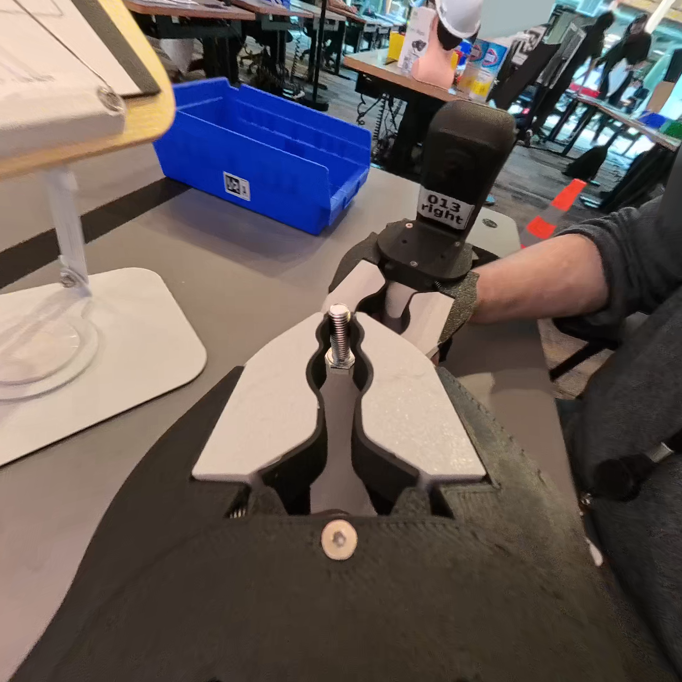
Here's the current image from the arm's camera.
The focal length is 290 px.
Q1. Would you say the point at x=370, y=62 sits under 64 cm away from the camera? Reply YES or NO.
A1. NO

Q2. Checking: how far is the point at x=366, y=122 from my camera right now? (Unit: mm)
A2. The point at x=366, y=122 sits about 3401 mm away.

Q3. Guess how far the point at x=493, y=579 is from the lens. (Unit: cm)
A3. The point at x=493, y=579 sits about 4.4 cm away.

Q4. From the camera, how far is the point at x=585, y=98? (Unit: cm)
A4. Depth: 380.7 cm.

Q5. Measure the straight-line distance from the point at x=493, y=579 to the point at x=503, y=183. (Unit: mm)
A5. roughly 4036 mm

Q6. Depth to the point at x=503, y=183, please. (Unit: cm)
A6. 318.8 cm from the camera.

